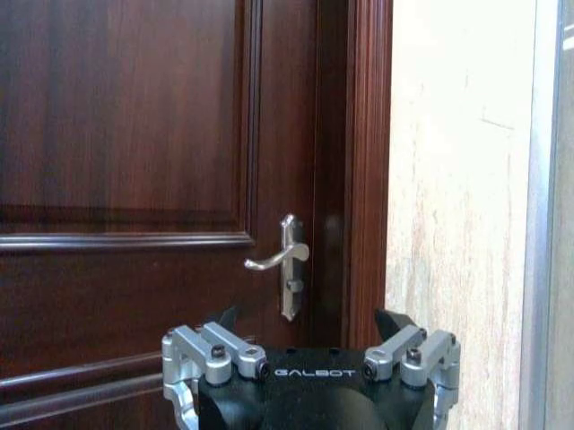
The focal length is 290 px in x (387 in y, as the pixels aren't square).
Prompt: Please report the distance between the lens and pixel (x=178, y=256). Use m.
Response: Close to 0.456 m.

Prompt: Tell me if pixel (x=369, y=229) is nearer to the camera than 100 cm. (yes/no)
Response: Yes.

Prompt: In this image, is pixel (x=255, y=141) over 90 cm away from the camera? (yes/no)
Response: No.

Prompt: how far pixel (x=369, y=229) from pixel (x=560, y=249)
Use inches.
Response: They're about 22.0 in apart.

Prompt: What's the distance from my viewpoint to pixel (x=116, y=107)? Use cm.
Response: The camera is 41.7 cm from pixel (x=116, y=107).

